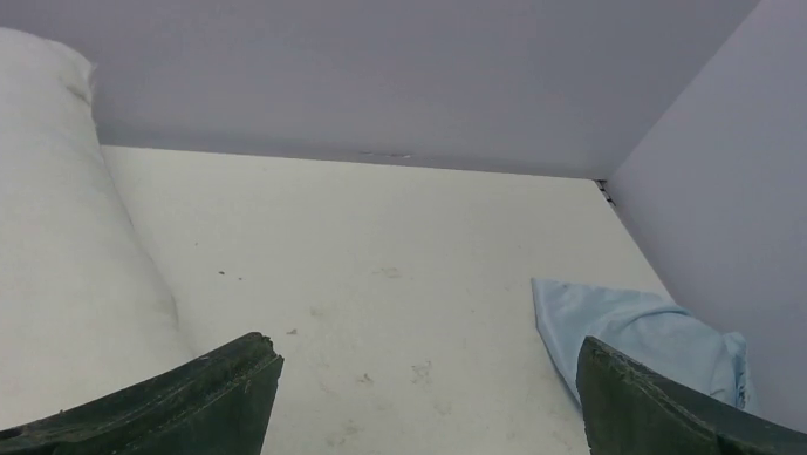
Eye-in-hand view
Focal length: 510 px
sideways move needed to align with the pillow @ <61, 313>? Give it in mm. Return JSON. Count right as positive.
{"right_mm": -230}
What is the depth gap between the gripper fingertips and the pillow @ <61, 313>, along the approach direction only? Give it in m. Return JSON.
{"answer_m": 0.10}
